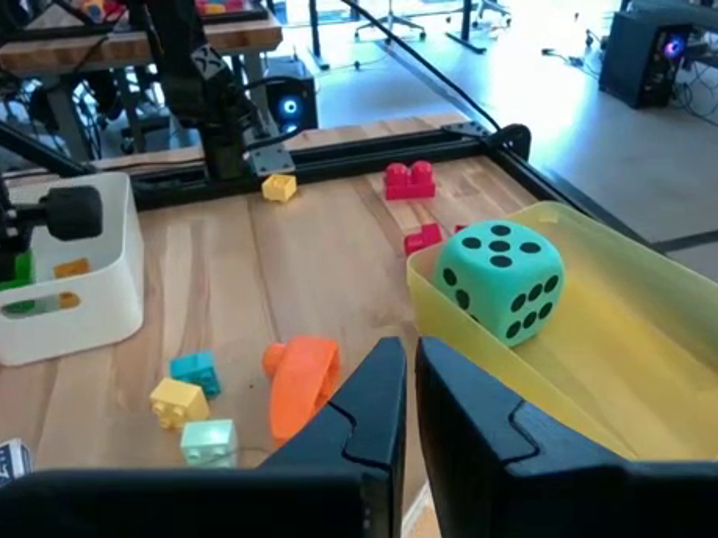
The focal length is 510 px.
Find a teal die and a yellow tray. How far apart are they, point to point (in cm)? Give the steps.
Teal die: pixel (499, 268), depth ≈ 38.7 cm
Yellow tray: pixel (662, 365), depth ≈ 41.5 cm
Offset in the image plane ≈ 16.2 cm
Depth offset = 41.5 − 38.7 = 2.8 cm
Distance = √(offset in the image plane² + depth offset²) = √(16.2² + 2.8²) = 16.4 cm
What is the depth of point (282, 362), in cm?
38.8
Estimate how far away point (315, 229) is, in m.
0.598
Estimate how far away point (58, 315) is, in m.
0.414
